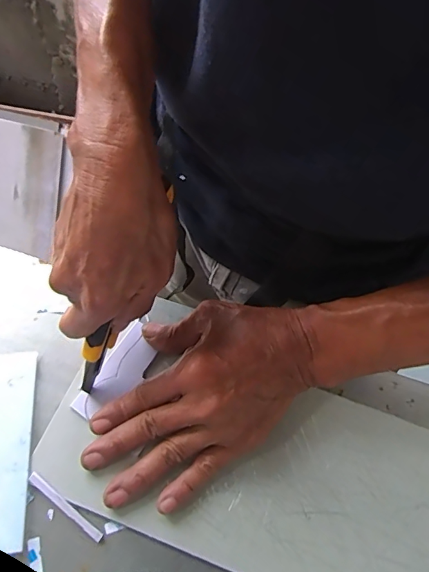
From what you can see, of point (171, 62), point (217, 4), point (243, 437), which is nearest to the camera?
point (217, 4)

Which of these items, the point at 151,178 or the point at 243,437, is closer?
the point at 151,178

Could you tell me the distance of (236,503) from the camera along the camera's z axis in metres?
0.312

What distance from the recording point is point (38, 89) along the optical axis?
1149 millimetres

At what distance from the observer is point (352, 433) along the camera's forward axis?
340 mm

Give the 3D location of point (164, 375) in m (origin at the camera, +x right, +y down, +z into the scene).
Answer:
(-0.034, 0.061, 0.307)

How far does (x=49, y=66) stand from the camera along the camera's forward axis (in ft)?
3.538

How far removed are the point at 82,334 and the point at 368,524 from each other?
23.2 centimetres

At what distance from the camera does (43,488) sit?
0.308 meters

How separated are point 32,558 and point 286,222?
276 millimetres

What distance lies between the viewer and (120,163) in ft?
0.813

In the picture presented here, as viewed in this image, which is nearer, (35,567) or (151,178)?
(151,178)

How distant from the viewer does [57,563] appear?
0.289 metres

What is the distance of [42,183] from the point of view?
43.72 inches

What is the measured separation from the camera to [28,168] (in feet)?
3.663

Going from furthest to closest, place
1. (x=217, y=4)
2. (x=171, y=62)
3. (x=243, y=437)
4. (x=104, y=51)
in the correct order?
(x=243, y=437) → (x=171, y=62) → (x=104, y=51) → (x=217, y=4)

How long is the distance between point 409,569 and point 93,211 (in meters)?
0.302

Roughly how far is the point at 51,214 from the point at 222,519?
100.7 cm

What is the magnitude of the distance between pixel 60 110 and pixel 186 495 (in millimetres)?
1099

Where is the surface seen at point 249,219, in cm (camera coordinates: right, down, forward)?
(2.7, -5.1, 34.9)

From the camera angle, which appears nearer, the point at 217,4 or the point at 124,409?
the point at 217,4

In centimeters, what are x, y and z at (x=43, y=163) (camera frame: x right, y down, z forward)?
(-40.6, -29.1, 107.6)

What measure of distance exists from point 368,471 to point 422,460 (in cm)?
4.1
